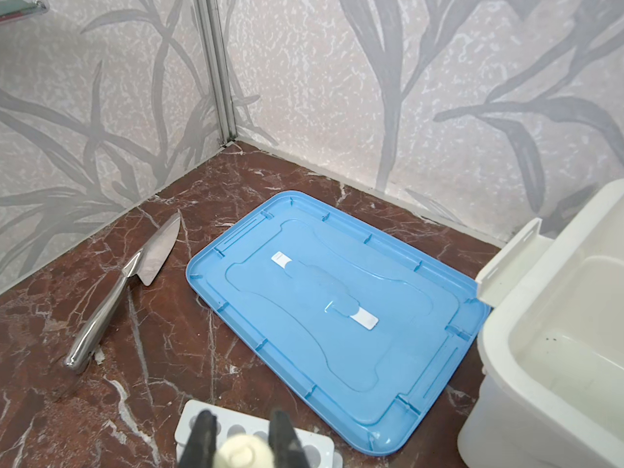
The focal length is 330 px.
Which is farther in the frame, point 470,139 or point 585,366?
point 470,139

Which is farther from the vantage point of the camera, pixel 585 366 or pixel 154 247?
pixel 154 247

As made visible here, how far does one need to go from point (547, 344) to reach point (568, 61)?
27.8 centimetres

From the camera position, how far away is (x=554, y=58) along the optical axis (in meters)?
0.42

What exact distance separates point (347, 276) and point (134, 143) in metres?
0.49

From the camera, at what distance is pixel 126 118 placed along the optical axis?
589 millimetres

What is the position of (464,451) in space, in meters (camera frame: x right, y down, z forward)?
(0.127, 0.176, 0.322)

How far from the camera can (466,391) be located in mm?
381

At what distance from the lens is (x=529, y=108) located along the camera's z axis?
1.492 ft

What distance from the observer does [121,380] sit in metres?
0.36

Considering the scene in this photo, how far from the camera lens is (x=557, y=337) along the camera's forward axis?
420 millimetres

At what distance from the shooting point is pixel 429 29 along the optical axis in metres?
0.46

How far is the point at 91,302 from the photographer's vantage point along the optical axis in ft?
1.43

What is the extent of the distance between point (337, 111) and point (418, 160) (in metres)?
0.15

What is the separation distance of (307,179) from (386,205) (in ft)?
0.48

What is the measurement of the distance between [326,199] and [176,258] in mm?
274

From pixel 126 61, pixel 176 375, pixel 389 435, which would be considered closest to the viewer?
pixel 389 435

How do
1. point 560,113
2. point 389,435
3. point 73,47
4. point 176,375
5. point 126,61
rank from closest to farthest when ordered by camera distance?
point 389,435
point 176,375
point 560,113
point 73,47
point 126,61

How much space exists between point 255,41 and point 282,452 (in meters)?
0.68

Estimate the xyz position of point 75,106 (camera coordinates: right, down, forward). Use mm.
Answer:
(-411, -211, 506)

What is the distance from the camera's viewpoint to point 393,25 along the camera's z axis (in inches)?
19.02

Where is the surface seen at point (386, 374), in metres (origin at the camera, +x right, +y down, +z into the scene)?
(0.074, 0.141, 0.383)

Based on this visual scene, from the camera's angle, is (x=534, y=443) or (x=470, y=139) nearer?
(x=534, y=443)
